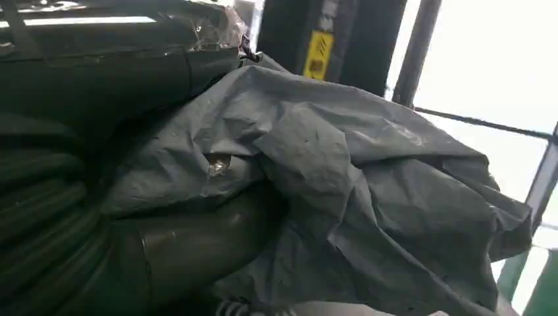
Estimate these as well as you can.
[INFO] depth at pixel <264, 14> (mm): 306
